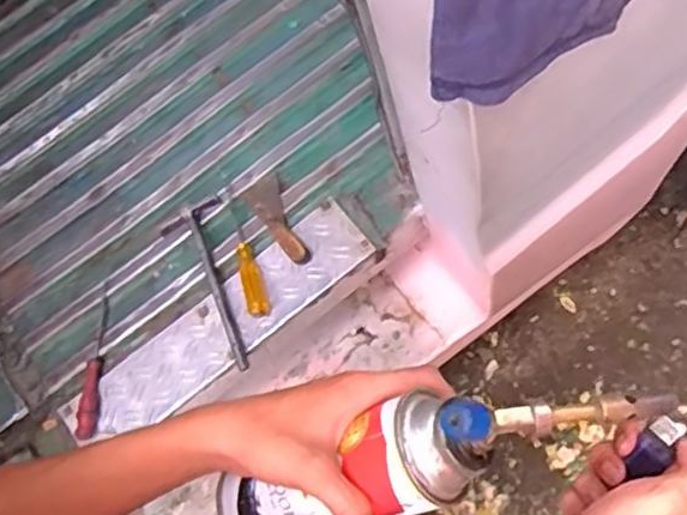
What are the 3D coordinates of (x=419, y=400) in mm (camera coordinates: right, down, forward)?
(43, 81, 428)

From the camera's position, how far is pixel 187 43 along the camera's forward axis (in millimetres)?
1189

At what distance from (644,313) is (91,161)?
103.6 cm

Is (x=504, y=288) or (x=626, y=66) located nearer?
(x=626, y=66)

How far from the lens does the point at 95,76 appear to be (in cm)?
119.2

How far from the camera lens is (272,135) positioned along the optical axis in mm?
1097

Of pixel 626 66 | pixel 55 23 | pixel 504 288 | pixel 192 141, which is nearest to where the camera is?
pixel 626 66

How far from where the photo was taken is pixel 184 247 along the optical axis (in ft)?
3.49

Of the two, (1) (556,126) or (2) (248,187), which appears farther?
(2) (248,187)

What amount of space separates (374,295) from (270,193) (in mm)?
254

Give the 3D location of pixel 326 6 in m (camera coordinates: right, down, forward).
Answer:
(-0.026, -0.384, 1.154)

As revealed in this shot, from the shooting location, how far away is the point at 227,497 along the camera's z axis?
0.49 meters

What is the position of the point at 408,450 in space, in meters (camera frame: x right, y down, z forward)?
(0.035, 0.105, 0.408)

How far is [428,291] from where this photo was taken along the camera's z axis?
1.16 meters

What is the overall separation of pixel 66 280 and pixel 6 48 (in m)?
0.45

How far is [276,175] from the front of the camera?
1.07 m

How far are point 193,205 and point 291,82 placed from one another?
241 millimetres

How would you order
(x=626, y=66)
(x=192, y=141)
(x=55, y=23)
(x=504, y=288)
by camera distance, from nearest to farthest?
(x=626, y=66)
(x=504, y=288)
(x=192, y=141)
(x=55, y=23)

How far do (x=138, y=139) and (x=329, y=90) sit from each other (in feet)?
0.98

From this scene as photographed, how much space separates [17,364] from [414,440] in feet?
2.57

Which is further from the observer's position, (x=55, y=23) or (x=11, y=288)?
(x=55, y=23)

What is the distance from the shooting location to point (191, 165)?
1.10 metres

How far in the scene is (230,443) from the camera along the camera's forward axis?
16.82 inches
